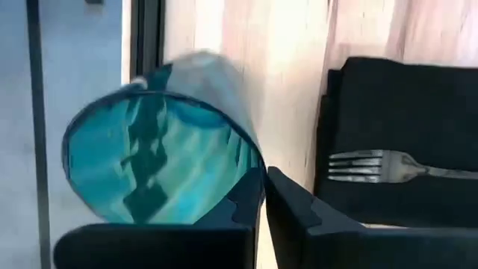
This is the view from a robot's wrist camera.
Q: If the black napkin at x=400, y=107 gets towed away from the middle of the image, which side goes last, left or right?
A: left
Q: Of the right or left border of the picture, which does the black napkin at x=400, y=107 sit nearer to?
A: right
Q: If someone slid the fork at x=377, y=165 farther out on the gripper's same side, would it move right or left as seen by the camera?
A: right
